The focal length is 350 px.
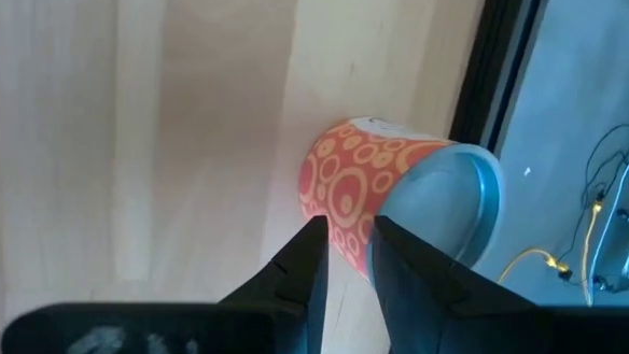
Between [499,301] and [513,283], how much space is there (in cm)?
232.4

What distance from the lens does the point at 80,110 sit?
0.109 metres

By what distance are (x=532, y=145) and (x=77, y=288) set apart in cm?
192.3

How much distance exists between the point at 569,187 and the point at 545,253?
0.412 m

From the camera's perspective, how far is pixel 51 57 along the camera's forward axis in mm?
102

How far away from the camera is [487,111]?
17.9cm

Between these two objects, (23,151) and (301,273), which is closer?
(301,273)

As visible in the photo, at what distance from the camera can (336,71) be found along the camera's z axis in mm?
145

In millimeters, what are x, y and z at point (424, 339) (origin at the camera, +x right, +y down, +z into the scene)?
(21, 31, 66)

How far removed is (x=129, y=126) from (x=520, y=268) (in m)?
2.307

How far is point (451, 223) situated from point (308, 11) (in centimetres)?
9.5

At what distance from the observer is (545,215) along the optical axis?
1.918m

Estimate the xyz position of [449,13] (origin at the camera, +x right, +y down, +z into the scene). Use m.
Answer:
(0.063, -0.076, 0.161)

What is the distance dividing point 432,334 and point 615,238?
2.925 m

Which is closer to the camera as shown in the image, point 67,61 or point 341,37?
point 67,61

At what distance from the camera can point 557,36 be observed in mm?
1489

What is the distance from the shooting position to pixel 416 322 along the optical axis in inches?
2.75

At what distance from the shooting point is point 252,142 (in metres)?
0.138

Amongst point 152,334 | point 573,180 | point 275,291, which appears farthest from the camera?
point 573,180

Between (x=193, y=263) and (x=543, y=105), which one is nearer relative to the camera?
(x=193, y=263)

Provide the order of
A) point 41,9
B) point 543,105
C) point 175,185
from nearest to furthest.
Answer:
point 41,9 → point 175,185 → point 543,105

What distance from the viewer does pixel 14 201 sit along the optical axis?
0.109 metres

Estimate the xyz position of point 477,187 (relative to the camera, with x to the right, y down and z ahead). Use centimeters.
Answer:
(5.9, 0.4, 12.5)
